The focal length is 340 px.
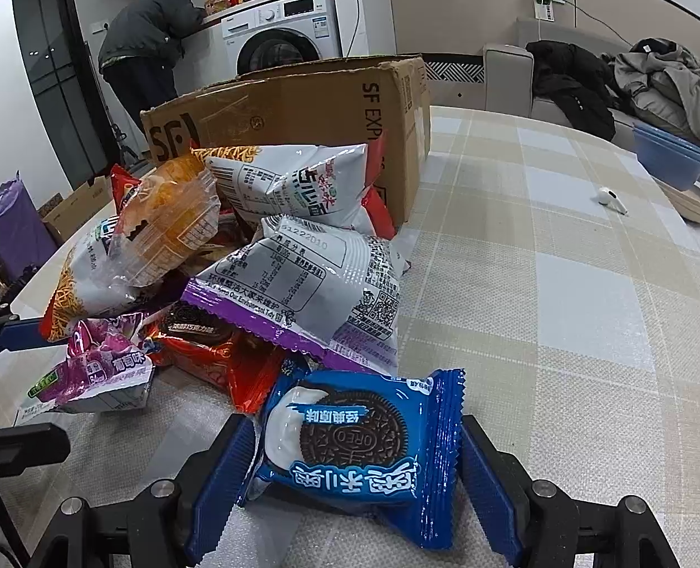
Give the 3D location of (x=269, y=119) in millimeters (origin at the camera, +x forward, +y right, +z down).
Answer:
(201, -51, -109)

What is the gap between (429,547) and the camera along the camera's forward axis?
0.085m

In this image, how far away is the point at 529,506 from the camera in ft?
0.191

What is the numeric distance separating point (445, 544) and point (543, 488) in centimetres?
4.5

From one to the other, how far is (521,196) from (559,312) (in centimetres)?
14.2

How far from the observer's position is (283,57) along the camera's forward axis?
1.908 meters

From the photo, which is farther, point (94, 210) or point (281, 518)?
point (94, 210)

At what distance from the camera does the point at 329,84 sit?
176 mm

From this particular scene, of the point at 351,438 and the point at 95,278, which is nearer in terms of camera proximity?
the point at 351,438

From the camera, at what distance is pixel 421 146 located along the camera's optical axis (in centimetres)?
27.6

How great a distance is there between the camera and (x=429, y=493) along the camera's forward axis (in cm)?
9.2

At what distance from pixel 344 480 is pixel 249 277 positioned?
7.8 cm

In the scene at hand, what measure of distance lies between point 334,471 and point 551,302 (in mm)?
156

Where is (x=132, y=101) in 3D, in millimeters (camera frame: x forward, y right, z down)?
(1569, -1309, -1187)

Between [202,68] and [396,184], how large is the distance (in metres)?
2.645

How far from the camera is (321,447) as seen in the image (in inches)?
4.00

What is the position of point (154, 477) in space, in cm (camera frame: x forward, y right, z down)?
(12.1, -9.2, 8.6)

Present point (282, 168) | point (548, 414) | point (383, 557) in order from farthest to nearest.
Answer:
point (282, 168), point (548, 414), point (383, 557)

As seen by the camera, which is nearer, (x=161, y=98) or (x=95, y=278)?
(x=95, y=278)

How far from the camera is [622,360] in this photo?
14.0 cm

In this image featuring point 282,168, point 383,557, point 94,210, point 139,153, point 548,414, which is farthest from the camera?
point 139,153

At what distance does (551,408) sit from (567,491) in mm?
40

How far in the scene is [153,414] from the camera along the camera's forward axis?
14.7 cm
